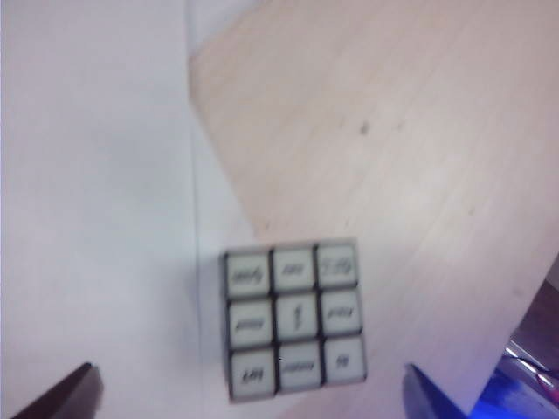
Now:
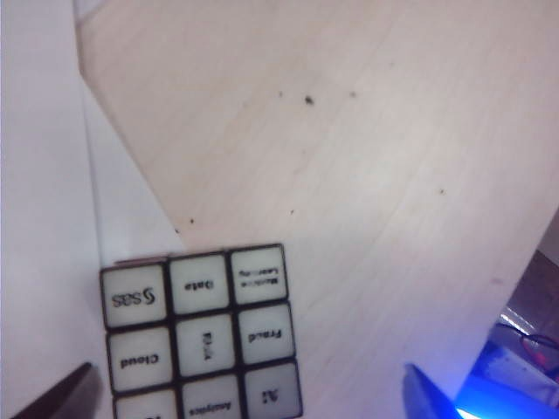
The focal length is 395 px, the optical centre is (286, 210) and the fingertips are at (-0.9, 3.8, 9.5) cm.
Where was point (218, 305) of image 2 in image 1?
[307, 286]
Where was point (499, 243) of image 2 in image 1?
[518, 260]
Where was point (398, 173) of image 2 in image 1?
[435, 194]
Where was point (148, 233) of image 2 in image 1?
[234, 235]
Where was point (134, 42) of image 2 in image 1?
[230, 77]
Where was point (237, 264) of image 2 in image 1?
[321, 255]
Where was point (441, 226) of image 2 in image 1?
[470, 242]
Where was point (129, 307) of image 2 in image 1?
[244, 283]
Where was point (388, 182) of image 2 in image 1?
[426, 201]
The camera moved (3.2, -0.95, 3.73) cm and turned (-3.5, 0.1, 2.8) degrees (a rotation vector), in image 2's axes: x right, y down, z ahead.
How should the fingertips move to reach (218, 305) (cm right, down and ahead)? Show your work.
Match in image 1: (307, 286)
Lens distortion: small
Corrected for the turn = (307, 286) rotated by (3.5, -0.1, -2.8) degrees = (309, 260)
Parallax in x = 309 - 218 = 91 px
Pixels from centre = 309 - 286 = 23 px
Depth = (focal length × move right - pixels from centre × move ahead) / parallax = (395 × 3.2 - 23 × 3.73) / 91 = (1264 - 85.79) / 91 = 1178.21 / 91 = 12.9 cm
Right of the camera = (x - centre x) × depth / focal length = (218 - 286) × 12.9 / 395 = -2.2 cm
Down from the camera = (y - centre y) × depth / focal length = (305 - 210) × 12.9 / 395 = 3.1 cm
From the fingertips = (right, down, depth) - fingertips = (-2.2, 3.1, 12.9) - (-0.9, 3.8, 9.5) = (-1.3, -0.7, 3.4) cm
Would the fingertips close on that exact spot? no
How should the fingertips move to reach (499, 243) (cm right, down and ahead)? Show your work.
Match in image 1: (518, 260)
Lens distortion: small
Corrected for the turn = (518, 260) rotated by (3.5, -0.1, -2.8) degrees = (517, 224)
Parallax in y = 224 - 243 = -19 px
Pixels from centre = 224 - 210 = 14 px
Depth = (focal length × move down - pixels from centre × move ahead) / parallax = (395 × (-0.95) - 14 × 3.73) / (-19) = (-375.25 - 52.22) / (-19) = -427.47 / (-19) = 22.5 cm
Right of the camera = (x - centre x) × depth / focal length = (499 - 286) × 22.5 / 395 = 12.1 cm
Down from the camera = (y - centre y) × depth / focal length = (243 - 210) × 22.5 / 395 = 1.9 cm
From the fingertips = (right, down, depth) - fingertips = (12.1, 1.9, 22.5) - (-0.9, 3.8, 9.5) = (13.0, -1.9, 13.0) cm
Would the fingertips close on that exact spot? no
